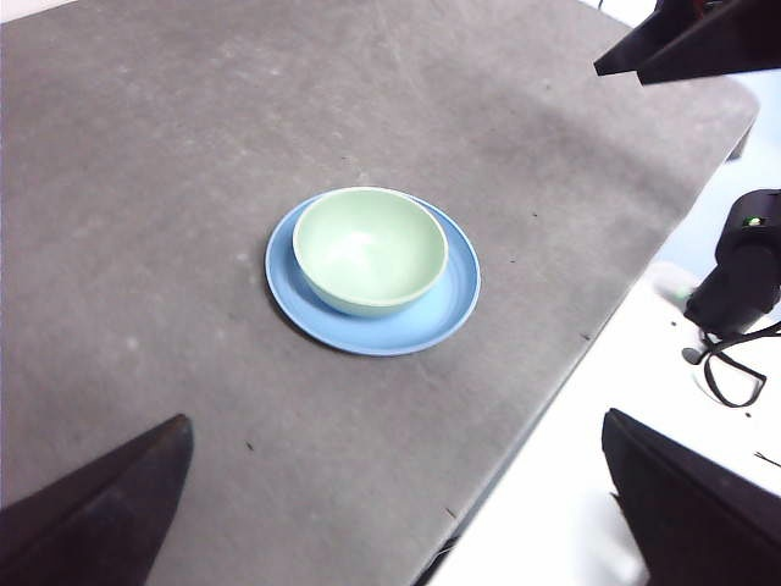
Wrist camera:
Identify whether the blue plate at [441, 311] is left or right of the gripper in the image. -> right
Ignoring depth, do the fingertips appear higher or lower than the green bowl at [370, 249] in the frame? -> In the frame, the fingertips appear lower than the green bowl at [370, 249].
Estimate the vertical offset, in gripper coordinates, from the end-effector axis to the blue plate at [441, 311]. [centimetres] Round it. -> The up/down offset of the blue plate at [441, 311] from the tool axis, in the end effector's frame, is 12 centimetres down.
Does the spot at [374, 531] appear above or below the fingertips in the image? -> In the image, the spot at [374, 531] is below the fingertips.
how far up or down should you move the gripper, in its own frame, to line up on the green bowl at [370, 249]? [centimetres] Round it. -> The TCP, moving up or down in the gripper's own frame to center on the green bowl at [370, 249], needs to go 8 centimetres down.
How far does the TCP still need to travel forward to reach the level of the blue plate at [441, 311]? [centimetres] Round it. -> 37 centimetres from the fingertips.
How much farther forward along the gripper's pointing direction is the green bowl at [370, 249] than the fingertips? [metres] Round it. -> Still 0.43 metres.
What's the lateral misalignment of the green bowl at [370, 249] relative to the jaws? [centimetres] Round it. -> Roughly 3 centimetres left for the green bowl at [370, 249].
